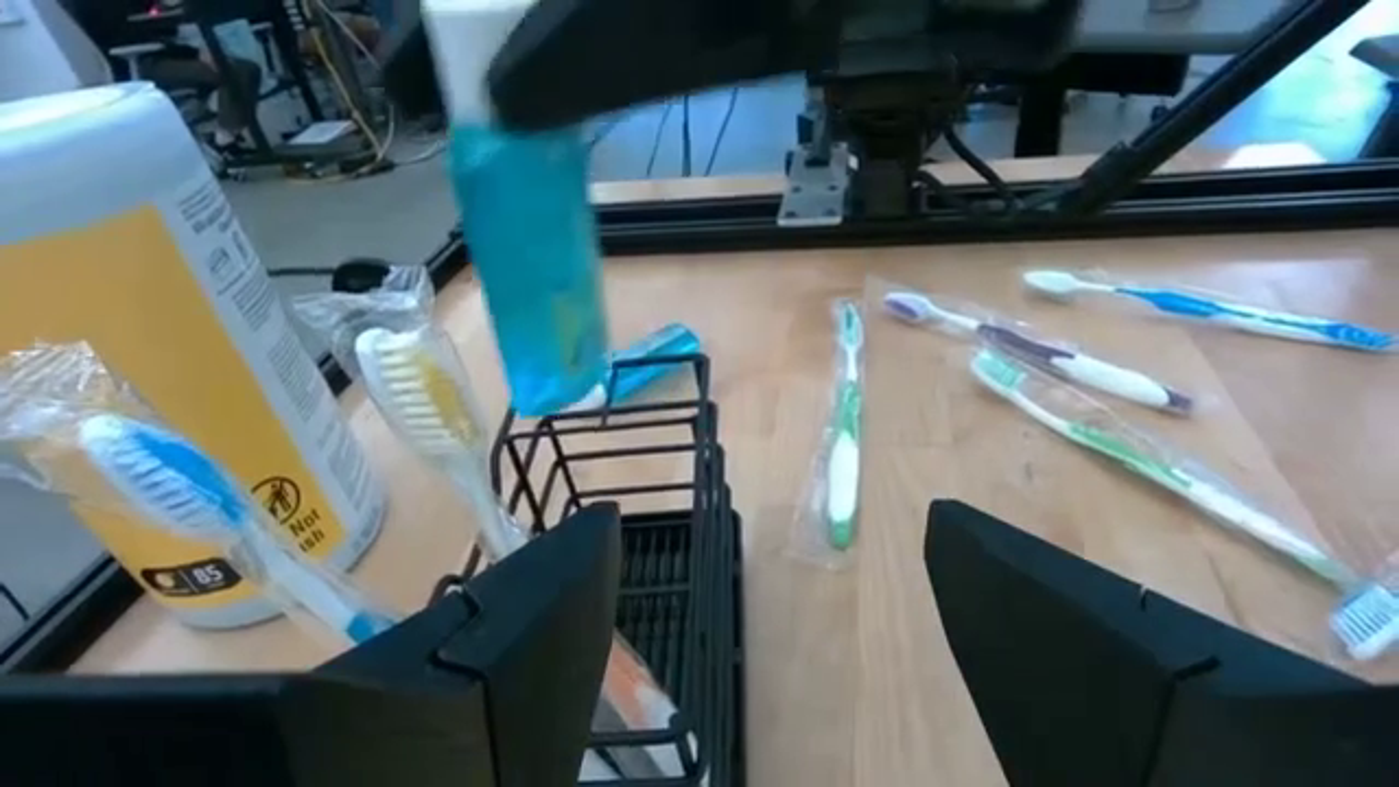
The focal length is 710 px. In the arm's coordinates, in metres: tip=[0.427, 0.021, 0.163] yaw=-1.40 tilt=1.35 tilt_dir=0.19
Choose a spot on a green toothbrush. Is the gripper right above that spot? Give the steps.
Green toothbrush: pixel (1002, 374)
Going straight down, the gripper lands: below the picture
Error right in the picture ~ 0.137 m
Error up in the picture ~ 0.253 m
Picture right, in the arm's axes = (cos(yaw), sin(yaw)) = (cos(-1.40), sin(-1.40)) = (0.170, -0.985)
Picture up, in the arm's axes = (-sin(yaw), cos(yaw)) = (0.985, 0.170)
Move = error right * picture right + error up * picture up = 0.137 * (0.170, -0.985) + 0.253 * (0.985, 0.170) = (0.272, -0.092) m
Target = tip + move = (0.427, 0.021) + (0.272, -0.092) = (0.699, -0.071) m
Length of the move = sqrt(0.272**2 + (-0.092)**2) = 0.287 m
Lined up (within 0.02 m)? 0.287 >= 0.02, so no
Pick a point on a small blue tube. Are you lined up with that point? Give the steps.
Small blue tube: pixel (516, 171)
Going straight down, the gripper lands: below the picture
Error right in the picture ~ -0.040 m
Error up in the picture ~ 0.051 m
Picture right, in the arm's axes = (cos(yaw), sin(yaw)) = (cos(-1.40), sin(-1.40)) = (0.170, -0.985)
Picture up, in the arm's axes = (-sin(yaw), cos(yaw)) = (0.985, 0.170)
Move = error right * picture right + error up * picture up = -0.040 * (0.170, -0.985) + 0.051 * (0.985, 0.170) = (0.043, 0.048) m
Target = tip + move = (0.427, 0.021) + (0.043, 0.048) = (0.470, 0.069) m
Length of the move = sqrt(0.043**2 + 0.048**2) = 0.064 m
Lined up (within 0.02 m)? 0.064 >= 0.02, so no
